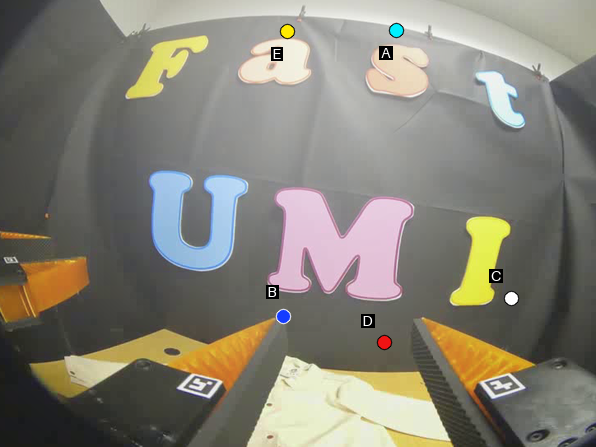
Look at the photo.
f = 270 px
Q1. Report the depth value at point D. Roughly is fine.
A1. ~26in

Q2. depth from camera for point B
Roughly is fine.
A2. ~27in

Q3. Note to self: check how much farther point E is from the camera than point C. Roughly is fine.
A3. ~5in

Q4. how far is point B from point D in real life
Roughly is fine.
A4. ~12in

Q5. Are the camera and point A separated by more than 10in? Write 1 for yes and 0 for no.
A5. 1

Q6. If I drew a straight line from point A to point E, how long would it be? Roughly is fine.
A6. ~16in

